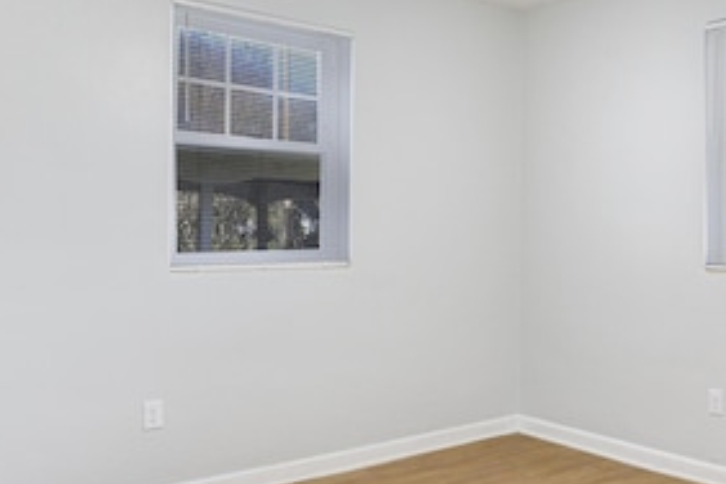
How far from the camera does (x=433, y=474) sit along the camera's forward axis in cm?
391

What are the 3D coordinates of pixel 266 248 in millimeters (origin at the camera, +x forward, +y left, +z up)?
(4027, 434, -30)

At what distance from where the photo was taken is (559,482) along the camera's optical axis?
3680 millimetres

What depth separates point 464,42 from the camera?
4478 millimetres

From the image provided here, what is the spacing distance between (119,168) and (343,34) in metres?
1.28

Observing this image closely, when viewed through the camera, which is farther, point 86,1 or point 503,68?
point 503,68

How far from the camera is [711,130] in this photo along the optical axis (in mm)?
3559

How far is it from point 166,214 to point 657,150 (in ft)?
7.68

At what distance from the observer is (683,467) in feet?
11.9

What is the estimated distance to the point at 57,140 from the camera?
3459mm

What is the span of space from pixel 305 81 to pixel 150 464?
1914 millimetres

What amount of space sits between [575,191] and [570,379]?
1.07 metres

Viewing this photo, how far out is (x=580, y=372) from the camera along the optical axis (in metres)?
4.28

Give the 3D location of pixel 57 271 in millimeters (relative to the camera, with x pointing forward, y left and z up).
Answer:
(3472, 1159, -116)

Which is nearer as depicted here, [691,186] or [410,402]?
[691,186]

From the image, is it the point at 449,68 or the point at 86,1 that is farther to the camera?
the point at 449,68

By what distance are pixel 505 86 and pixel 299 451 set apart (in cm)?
235

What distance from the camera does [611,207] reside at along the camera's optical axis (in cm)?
408

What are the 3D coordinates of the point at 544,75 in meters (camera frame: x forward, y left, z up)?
(4.53, -1.08, 0.98)

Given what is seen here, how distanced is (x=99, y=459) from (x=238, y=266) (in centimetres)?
97

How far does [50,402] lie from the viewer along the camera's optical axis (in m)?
3.46
